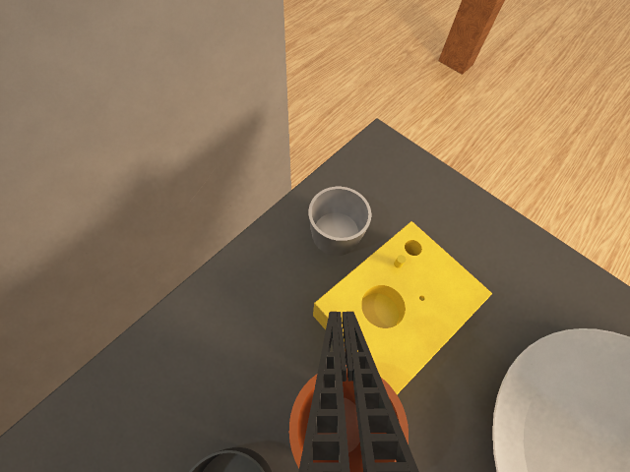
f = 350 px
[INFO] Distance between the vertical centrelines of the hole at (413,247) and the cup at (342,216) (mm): 69
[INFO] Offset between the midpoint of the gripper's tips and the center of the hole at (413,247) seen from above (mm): 111
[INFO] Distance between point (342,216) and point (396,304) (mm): 101
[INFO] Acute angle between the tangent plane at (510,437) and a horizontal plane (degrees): 20
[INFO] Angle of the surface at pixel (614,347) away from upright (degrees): 63
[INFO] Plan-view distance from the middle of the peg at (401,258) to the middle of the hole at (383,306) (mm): 39
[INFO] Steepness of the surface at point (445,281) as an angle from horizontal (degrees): 0
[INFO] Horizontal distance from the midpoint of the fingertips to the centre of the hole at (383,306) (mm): 55
